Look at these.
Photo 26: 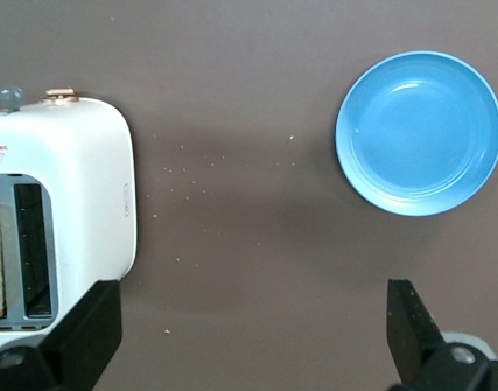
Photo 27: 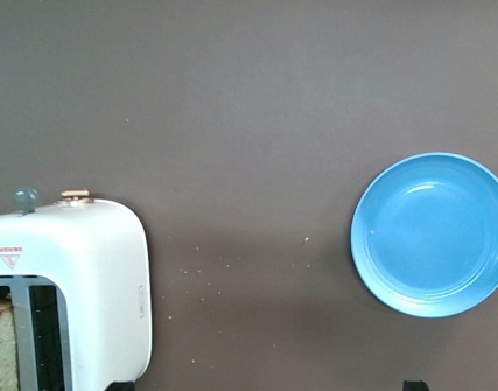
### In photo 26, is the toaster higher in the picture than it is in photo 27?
Yes

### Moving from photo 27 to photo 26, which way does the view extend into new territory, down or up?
Down

